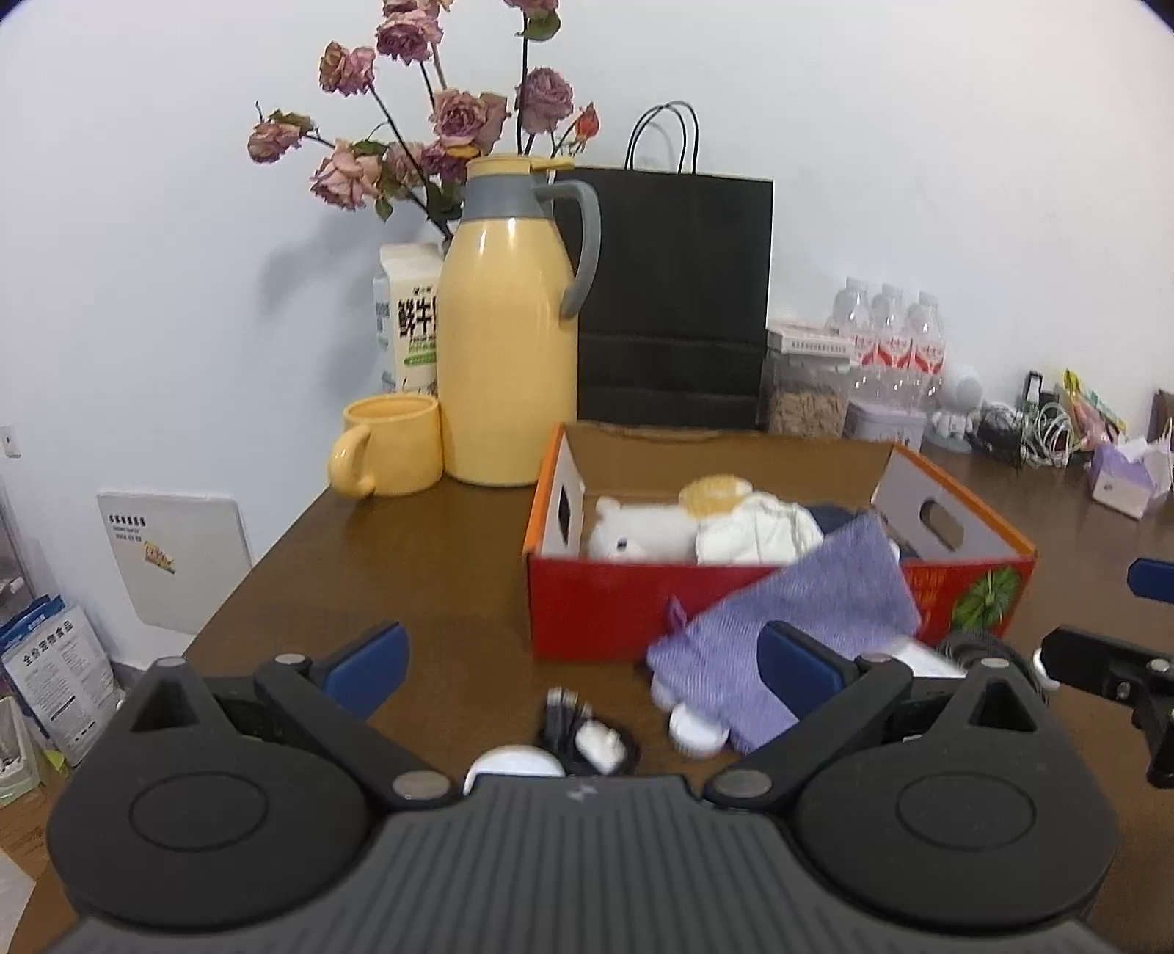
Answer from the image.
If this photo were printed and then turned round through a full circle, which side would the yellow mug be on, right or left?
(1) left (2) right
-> 1
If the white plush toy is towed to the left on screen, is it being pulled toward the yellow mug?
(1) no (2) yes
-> 2
